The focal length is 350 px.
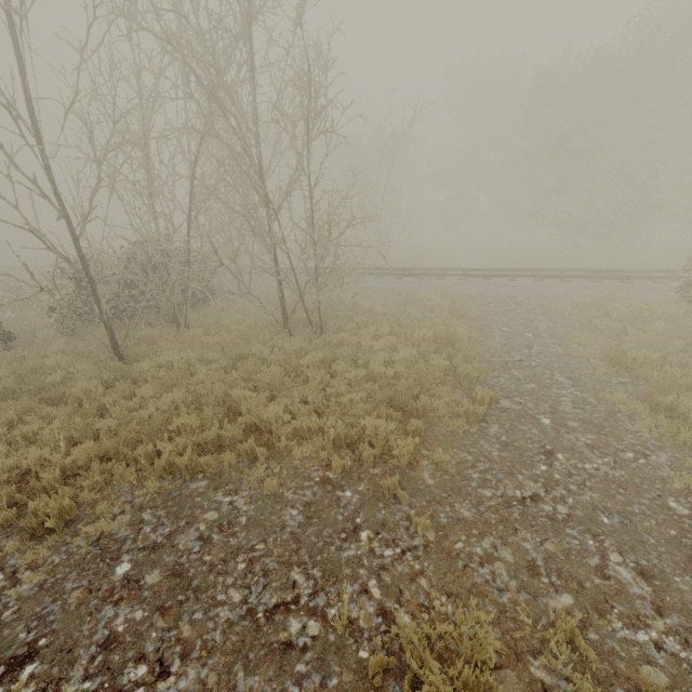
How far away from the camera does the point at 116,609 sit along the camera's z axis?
3795 mm

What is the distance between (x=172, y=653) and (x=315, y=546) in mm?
1708

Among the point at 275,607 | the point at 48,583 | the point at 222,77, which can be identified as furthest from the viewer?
the point at 222,77

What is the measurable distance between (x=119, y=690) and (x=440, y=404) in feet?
19.4

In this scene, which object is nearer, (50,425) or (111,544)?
(111,544)

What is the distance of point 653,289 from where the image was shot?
13.1 metres

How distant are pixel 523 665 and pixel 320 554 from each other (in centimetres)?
226

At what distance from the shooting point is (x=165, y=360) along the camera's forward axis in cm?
947

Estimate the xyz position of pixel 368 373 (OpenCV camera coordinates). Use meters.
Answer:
(0.54, 0.67, 8.40)

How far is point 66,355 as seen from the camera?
1087 centimetres

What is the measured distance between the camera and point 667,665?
3.09 m

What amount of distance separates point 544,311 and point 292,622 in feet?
42.4

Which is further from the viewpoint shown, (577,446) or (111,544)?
(577,446)

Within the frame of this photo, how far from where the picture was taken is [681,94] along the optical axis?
16.3m

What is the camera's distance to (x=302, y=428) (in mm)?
6523

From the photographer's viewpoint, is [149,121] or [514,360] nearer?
[514,360]

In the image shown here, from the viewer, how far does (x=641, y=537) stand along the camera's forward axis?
4246 mm

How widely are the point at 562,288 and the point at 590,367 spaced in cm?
705

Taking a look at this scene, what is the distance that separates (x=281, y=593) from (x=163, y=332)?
1043cm

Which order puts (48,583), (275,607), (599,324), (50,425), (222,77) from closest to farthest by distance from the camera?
(275,607) → (48,583) → (50,425) → (222,77) → (599,324)

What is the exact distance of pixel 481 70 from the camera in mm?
30797
